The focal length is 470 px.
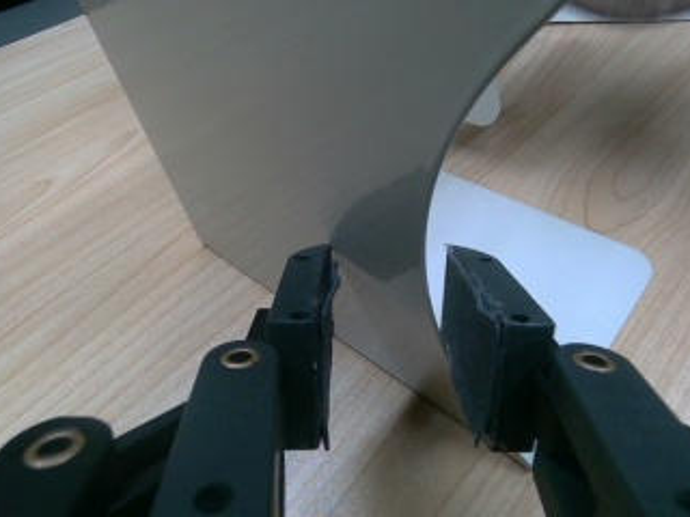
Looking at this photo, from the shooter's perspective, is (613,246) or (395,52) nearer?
(395,52)

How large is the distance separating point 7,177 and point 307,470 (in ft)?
0.736

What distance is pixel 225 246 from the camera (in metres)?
0.168

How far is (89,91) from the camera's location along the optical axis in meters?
0.299

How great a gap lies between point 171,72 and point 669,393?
14.9cm

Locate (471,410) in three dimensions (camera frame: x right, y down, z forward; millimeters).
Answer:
(23, 27, 84)

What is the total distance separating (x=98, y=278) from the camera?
0.178 metres

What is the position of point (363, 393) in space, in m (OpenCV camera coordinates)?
(0.005, 0.038, 0.132)

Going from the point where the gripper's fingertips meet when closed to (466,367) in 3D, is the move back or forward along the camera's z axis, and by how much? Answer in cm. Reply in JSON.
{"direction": "back", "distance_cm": 2.6}

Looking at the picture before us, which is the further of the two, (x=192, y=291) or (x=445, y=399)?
(x=192, y=291)

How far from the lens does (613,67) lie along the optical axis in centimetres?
23.4

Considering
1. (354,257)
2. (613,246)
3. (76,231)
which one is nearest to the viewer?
(354,257)

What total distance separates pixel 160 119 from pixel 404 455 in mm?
118

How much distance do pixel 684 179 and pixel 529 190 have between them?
0.056 metres

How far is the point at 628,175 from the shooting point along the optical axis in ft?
0.587

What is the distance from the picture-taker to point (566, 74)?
9.29 inches

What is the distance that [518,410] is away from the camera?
0.248 feet

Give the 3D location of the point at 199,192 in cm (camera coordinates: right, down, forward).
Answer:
(-4.9, -2.2, 15.7)

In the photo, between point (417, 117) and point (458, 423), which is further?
point (458, 423)

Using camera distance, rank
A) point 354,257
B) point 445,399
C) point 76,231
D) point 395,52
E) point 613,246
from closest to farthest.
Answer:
point 395,52 < point 354,257 < point 445,399 < point 613,246 < point 76,231

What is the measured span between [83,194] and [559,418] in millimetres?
222

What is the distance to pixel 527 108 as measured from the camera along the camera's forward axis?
0.219 metres

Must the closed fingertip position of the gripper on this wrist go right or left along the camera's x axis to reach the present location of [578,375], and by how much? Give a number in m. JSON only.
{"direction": "right", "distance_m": 0.023}

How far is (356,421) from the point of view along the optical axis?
0.127m

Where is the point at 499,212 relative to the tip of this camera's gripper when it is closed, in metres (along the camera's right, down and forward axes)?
(0.048, -0.019, 0.062)

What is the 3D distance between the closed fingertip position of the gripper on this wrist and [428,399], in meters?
0.042

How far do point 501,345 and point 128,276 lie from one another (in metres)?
0.149
